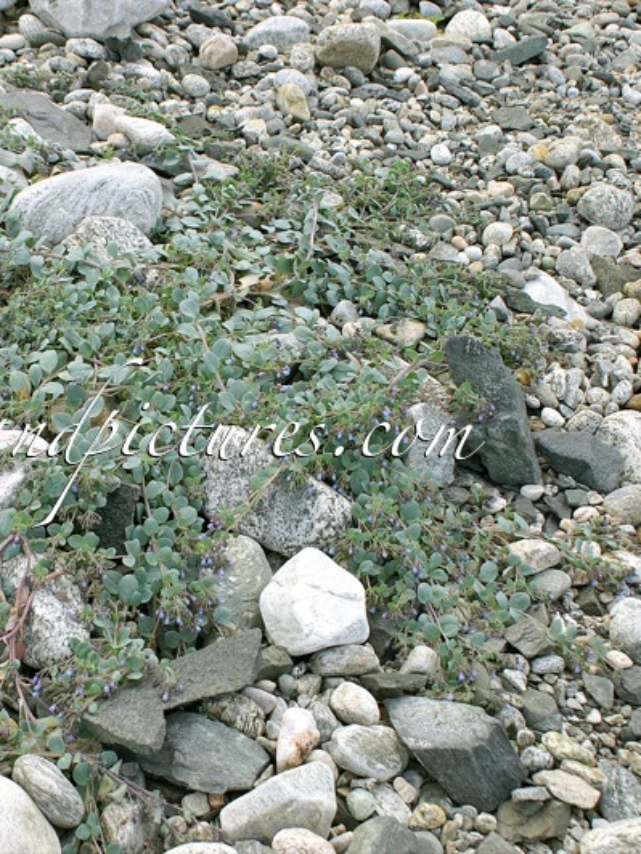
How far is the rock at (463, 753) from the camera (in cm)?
150.2
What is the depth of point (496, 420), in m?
2.100
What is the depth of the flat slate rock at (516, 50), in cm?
338.0
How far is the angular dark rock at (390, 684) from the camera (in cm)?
169.6
